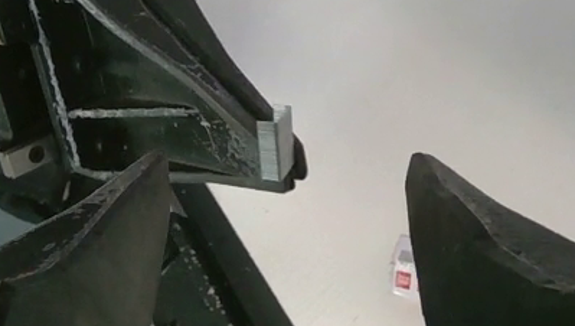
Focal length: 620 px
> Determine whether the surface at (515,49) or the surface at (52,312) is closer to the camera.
surface at (52,312)
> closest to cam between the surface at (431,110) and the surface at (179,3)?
surface at (179,3)
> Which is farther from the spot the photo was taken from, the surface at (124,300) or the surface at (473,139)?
surface at (473,139)
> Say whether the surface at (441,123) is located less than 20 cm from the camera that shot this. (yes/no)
no
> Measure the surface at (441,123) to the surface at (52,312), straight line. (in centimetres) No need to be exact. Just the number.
39
